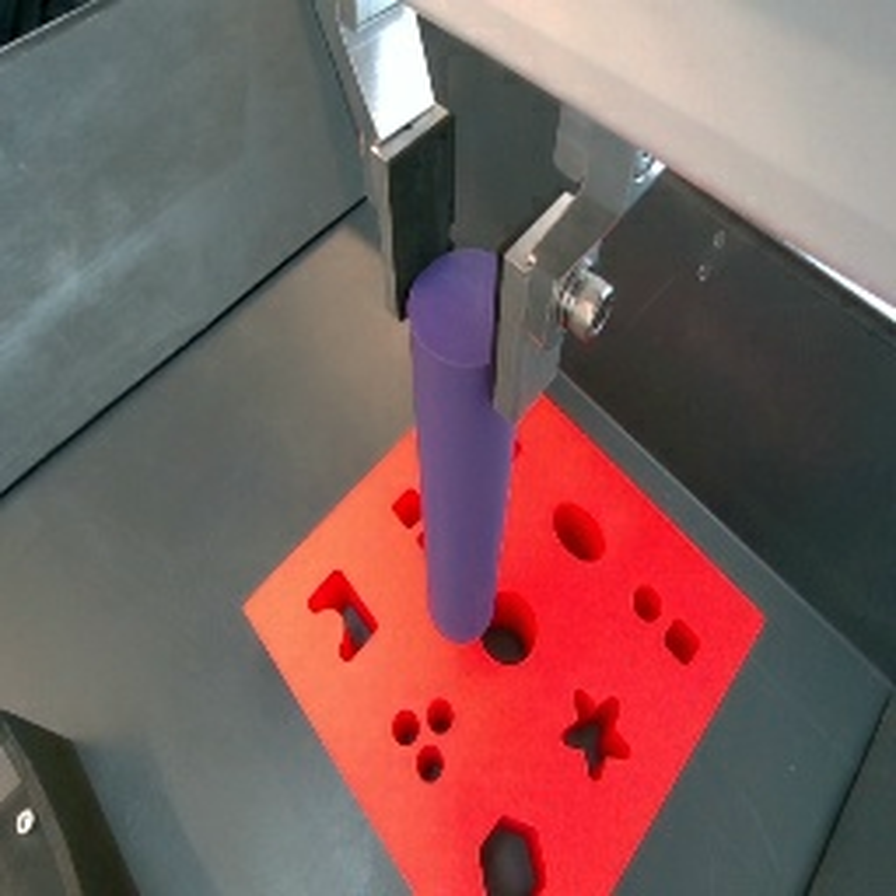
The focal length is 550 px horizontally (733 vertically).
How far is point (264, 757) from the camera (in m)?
0.35
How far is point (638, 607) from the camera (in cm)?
35.0
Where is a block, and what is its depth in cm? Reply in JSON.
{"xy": [666, 719], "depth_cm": 30.6}
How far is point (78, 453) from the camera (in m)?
0.44
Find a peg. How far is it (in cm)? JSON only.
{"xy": [456, 460], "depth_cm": 17.4}
